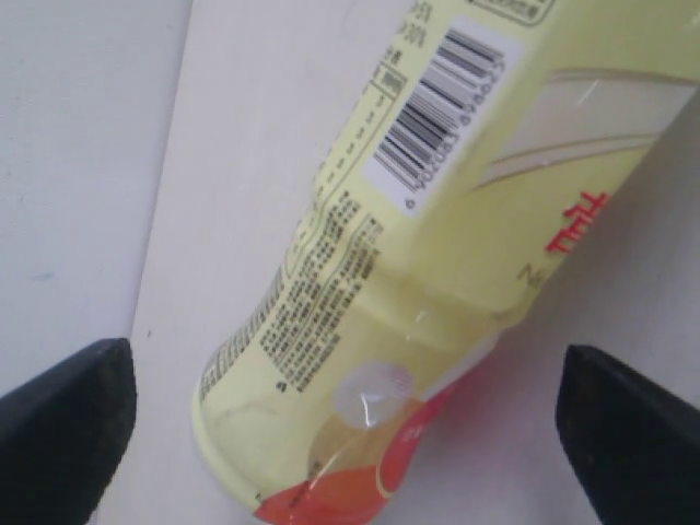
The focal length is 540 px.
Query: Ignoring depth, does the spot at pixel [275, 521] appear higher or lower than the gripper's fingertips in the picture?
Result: lower
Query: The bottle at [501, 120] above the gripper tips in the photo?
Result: yes
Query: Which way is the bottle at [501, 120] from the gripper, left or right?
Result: right
